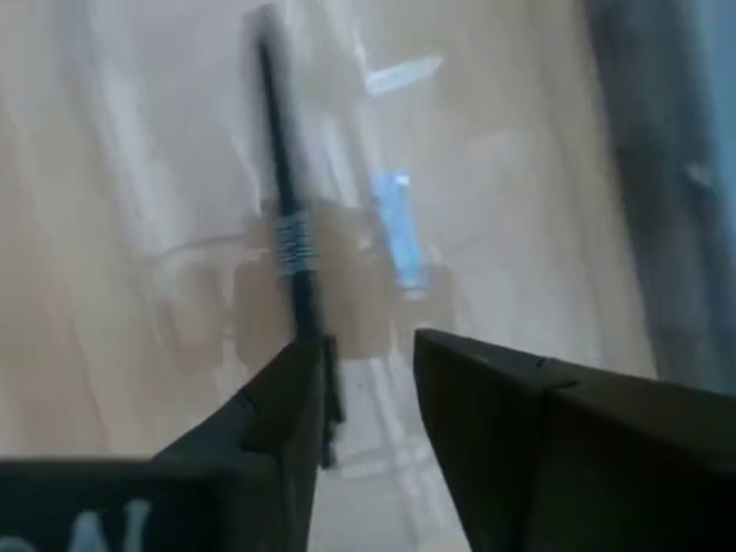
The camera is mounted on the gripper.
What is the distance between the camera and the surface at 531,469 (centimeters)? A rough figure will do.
6 cm
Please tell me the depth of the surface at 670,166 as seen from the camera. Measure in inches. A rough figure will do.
7 in
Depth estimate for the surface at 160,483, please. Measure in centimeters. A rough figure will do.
3 cm
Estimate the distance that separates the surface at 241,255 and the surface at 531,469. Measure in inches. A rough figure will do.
5 in
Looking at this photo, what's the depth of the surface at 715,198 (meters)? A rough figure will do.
0.18 m
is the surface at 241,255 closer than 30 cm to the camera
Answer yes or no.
yes
